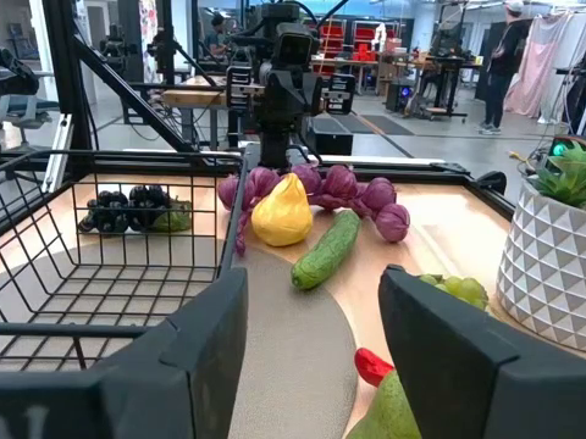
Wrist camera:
Question: Is pixel (531, 222) nearer to the point the photo was taken from than pixel (142, 201)?
Answer: yes

Question: Of pixel (498, 178) and pixel (258, 405), which one is farther from the camera?
Answer: pixel (498, 178)

Question: What distance separates pixel (460, 207) from the camera (millimetres)?
Answer: 659 millimeters

Question: which one closer to camera, pixel (444, 343) or pixel (329, 181)?
Answer: pixel (444, 343)

Question: I want to know how far pixel (531, 222) is from pixel (142, 201). (Unit: millimetres)
Answer: 428 millimeters

Question: Taking depth into account, what's the distance between pixel (258, 405) and pixel (329, 181) (millimetres)?
Answer: 353 millimeters

Question: Estimate the true distance between pixel (460, 207) and pixel (444, 343). (Unit: millimetres)
Answer: 638 millimeters

